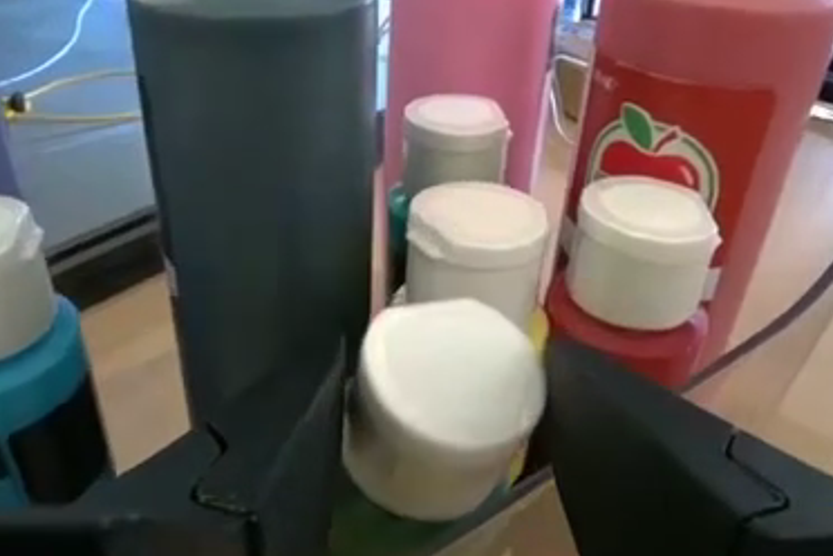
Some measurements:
**Question:** Which object has the smaller distance to the gripper's fingertips, the apple label @ 704,99 or the dark grey bottle @ 258,124?
**Answer:** The dark grey bottle.

**Question:** Compare the small white-capped bottle @ 440,400 and the pink bottle @ 478,10: which one is farther from the gripper's fingertips?
**Answer:** The pink bottle.

